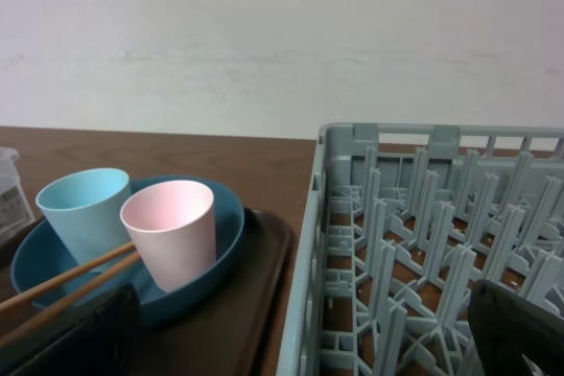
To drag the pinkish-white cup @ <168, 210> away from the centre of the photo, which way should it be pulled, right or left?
Left
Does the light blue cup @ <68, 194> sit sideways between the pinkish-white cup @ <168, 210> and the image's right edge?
No
